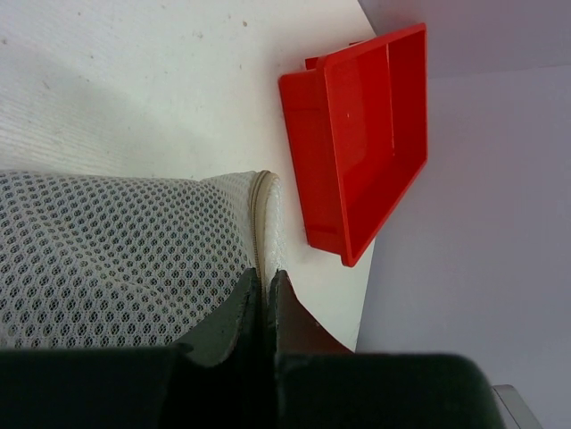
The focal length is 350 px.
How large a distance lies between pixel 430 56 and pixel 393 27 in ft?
0.442

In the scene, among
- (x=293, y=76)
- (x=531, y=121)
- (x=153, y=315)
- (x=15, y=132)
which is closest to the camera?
(x=153, y=315)

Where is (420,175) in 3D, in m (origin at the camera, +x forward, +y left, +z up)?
(0.833, -0.311, 0.100)

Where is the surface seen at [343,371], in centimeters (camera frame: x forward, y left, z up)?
(3.3, -0.5, -1.4)

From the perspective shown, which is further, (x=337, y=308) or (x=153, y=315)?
(x=337, y=308)

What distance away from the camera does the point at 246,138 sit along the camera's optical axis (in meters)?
0.404

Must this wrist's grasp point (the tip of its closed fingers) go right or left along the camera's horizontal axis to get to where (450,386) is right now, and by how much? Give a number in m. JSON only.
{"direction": "right", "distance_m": 0.023}

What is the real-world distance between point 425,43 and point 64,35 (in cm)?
65.3

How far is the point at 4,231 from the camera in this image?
6.89 inches

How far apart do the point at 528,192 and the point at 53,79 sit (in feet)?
2.659

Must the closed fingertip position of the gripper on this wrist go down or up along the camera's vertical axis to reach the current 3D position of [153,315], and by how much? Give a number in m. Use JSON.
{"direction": "down", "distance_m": 0.019}

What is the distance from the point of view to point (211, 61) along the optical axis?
0.349m

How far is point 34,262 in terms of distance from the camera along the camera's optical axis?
0.550 ft

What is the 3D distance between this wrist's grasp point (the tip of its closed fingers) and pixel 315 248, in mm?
427

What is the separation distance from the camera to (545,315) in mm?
661

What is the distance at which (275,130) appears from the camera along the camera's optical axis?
17.60 inches

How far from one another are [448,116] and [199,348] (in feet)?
2.924

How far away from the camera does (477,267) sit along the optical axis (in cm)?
73.5

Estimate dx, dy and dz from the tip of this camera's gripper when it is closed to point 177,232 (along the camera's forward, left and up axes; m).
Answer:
(0.040, 0.053, 0.016)

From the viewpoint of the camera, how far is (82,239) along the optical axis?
0.600ft

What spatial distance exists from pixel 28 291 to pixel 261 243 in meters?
0.109

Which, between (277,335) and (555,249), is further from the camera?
(555,249)

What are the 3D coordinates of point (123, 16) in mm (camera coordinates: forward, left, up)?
(270, 132, 158)

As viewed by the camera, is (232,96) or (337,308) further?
(337,308)

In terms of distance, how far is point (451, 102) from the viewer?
2.716 ft

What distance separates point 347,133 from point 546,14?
0.398 metres

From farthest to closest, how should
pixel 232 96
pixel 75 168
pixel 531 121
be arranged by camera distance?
pixel 531 121 → pixel 232 96 → pixel 75 168
